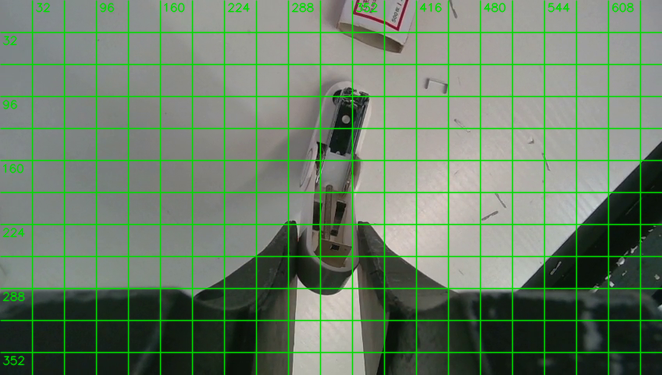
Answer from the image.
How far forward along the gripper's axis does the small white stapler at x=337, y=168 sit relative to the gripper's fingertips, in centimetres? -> 3.4 cm
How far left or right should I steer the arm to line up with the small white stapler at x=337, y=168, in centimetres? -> right 0.4 cm
